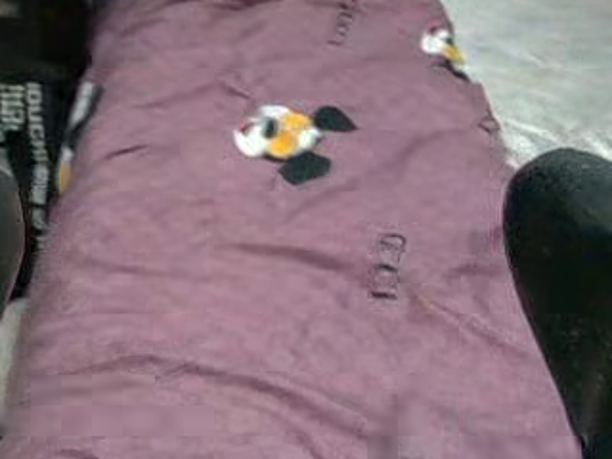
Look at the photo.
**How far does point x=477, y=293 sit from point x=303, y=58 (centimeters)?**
42.8

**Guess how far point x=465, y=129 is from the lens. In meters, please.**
0.846

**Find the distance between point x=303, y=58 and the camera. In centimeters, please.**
94.4

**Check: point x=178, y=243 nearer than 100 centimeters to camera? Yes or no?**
yes

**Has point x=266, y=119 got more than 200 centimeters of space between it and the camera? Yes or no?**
no

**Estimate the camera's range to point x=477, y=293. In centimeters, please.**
63.1

